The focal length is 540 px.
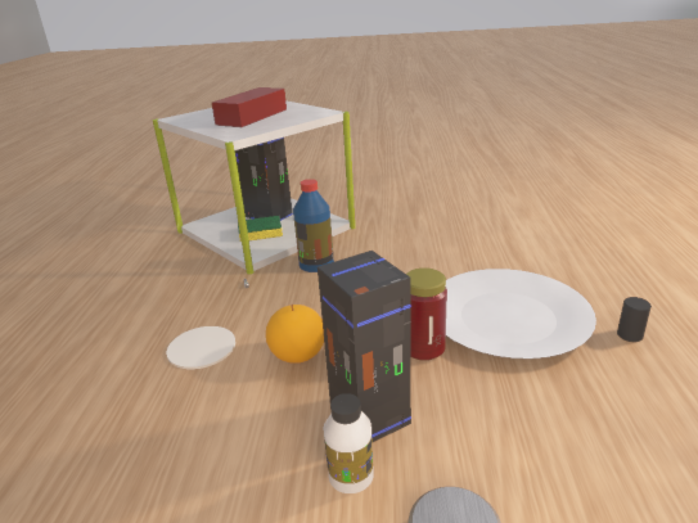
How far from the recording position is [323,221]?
95.2cm

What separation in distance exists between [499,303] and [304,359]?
333 millimetres

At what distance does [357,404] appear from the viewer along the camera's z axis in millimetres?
536

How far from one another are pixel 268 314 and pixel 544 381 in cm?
43.2

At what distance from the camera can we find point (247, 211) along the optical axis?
1192 mm

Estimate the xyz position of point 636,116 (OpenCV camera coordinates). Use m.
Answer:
(0.988, -0.498, 1.844)

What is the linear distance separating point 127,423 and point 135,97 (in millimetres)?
2381

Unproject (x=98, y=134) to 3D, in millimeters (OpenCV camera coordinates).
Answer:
(-942, -478, 2034)

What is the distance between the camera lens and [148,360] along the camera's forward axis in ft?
2.580

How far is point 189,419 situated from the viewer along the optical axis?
67.4 cm

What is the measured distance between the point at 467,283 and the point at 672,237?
45.8cm

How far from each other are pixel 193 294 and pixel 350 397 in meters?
0.492

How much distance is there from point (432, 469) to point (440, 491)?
2.61 inches

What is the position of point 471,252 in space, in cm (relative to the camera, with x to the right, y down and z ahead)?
(23.3, -1.7, 102.8)

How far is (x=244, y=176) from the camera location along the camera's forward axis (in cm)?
114.9

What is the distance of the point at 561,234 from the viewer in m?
1.075

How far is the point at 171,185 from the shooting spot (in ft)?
3.713

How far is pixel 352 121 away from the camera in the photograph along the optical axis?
6.553 ft
